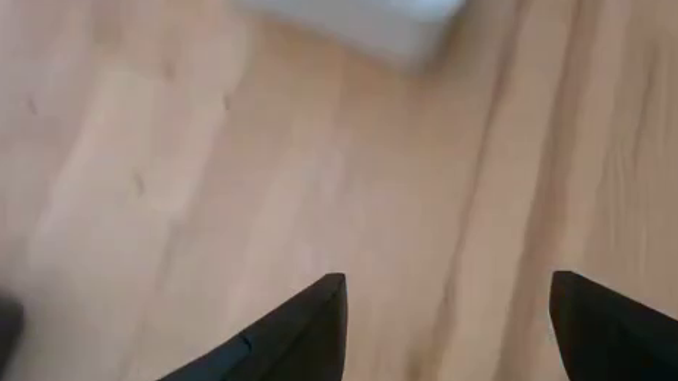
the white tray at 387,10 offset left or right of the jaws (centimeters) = 1.9 left
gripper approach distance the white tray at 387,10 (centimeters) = 23.0
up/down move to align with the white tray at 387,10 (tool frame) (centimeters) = 7.4 up
